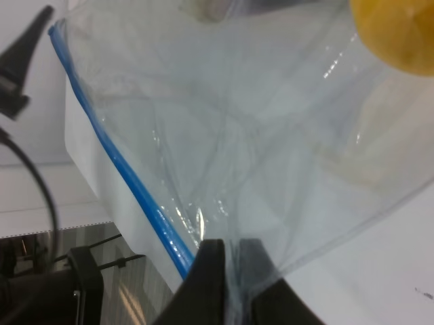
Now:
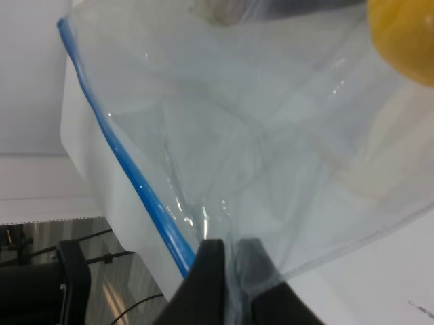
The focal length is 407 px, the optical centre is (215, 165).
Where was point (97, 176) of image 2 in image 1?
[103, 182]
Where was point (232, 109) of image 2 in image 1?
[228, 109]
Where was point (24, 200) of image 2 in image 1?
[34, 210]
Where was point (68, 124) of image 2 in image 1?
[72, 133]
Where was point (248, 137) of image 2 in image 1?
[245, 136]
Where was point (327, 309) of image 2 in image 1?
[332, 302]
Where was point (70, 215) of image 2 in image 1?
[81, 222]
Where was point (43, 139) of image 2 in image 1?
[49, 149]
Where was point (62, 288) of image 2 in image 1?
on the gripper
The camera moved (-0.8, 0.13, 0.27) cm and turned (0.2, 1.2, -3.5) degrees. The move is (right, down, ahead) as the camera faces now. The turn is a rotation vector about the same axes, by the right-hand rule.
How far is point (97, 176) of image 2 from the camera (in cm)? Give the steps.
In image 1: (103, 182)
Lens distortion: small
With the camera's turn undone = (103, 182) rotated by (-0.2, -1.2, 3.5) degrees = (93, 176)
Disparity in x = 93 - 97 = -4 px, too small to triangulate
Estimated depth: about 67.3 cm
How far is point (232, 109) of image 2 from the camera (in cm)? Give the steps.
In image 1: (228, 109)
Lens distortion: small
With the camera's turn undone = (228, 109) rotated by (-0.2, -1.2, 3.5) degrees = (223, 111)
Disparity in x = 223 - 232 = -9 px, too small to triangulate
Estimated depth: about 37.0 cm
